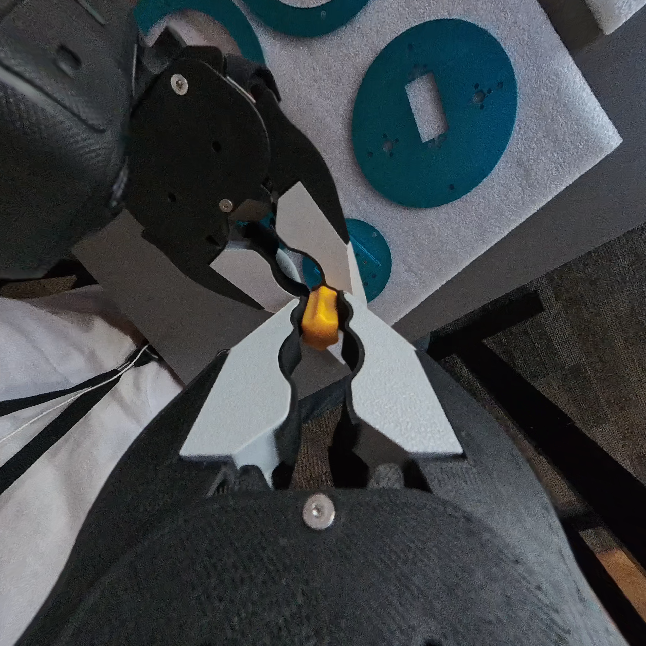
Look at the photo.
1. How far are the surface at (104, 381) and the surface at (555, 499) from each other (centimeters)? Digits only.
164.4
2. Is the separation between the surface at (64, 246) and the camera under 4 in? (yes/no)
Yes
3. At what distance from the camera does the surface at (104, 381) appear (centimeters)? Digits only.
25.0
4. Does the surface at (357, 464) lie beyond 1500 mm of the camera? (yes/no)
No
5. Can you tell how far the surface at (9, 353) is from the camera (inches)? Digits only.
8.5
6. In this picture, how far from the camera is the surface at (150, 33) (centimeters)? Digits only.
20.7
